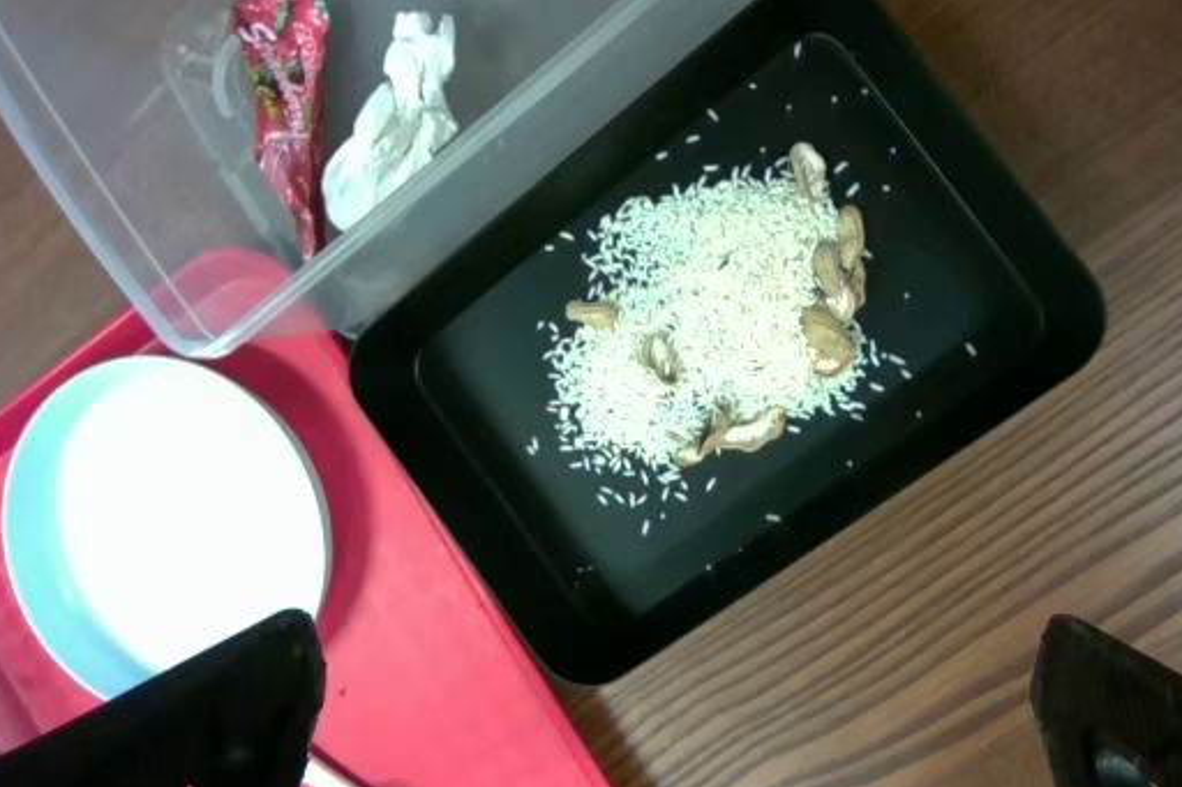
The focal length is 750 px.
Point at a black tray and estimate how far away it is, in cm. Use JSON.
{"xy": [603, 591], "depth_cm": 35.3}
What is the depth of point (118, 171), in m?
0.30
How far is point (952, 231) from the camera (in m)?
0.31
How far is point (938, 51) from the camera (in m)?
0.31
